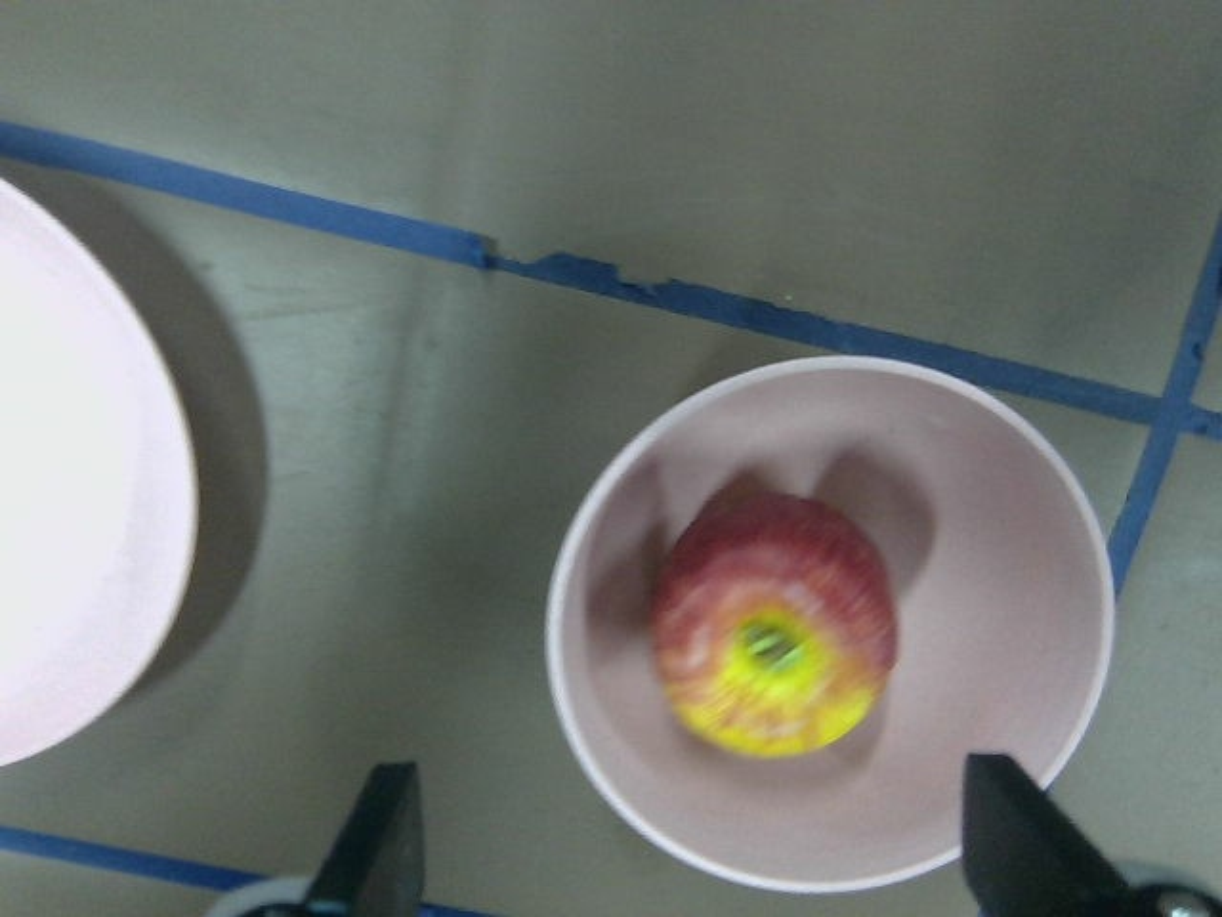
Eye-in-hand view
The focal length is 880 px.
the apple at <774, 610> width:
6.9 cm
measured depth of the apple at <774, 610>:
24.4 cm
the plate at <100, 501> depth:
28.2 cm
